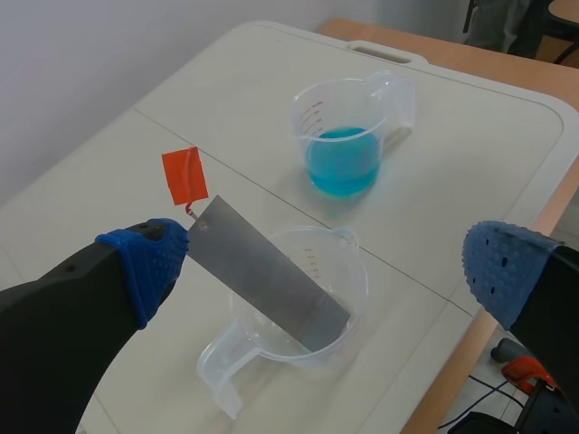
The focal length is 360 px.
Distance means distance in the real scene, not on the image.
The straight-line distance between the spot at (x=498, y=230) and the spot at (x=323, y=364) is 22.3 centimeters.
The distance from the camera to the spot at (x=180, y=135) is 48.2 centimeters.
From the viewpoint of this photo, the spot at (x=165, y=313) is 33.9 centimeters away.
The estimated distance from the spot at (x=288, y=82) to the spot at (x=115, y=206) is 28.2 centimeters.
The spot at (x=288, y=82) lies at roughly 49.7 centimeters from the camera.
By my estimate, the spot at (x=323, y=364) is 28.4 centimeters from the camera.
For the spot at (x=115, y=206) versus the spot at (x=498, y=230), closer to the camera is the spot at (x=498, y=230).
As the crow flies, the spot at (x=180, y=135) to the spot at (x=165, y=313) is 25.3 centimeters.
